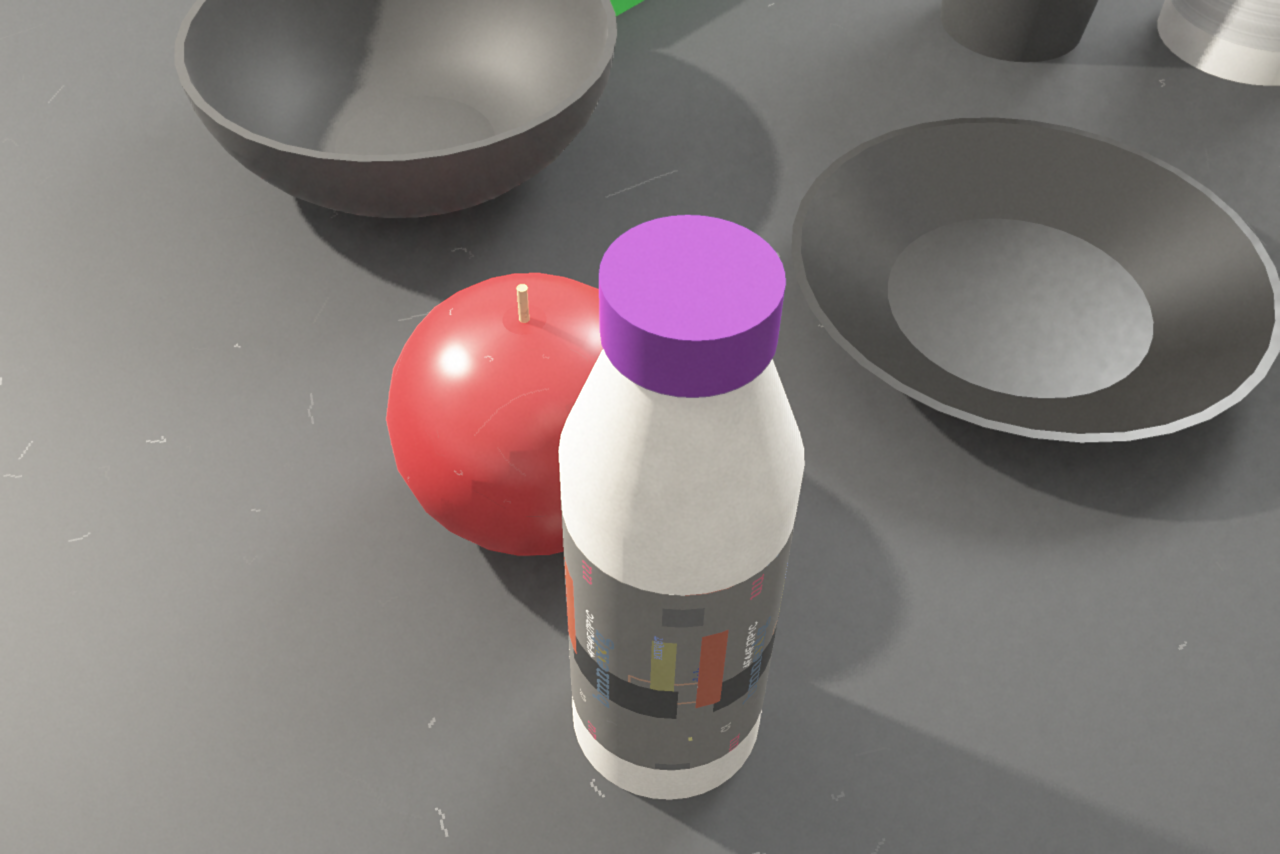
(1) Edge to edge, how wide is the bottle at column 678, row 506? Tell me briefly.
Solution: Close to 4.3 centimetres.
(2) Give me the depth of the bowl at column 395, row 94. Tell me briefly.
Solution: Depth: 47.4 centimetres.
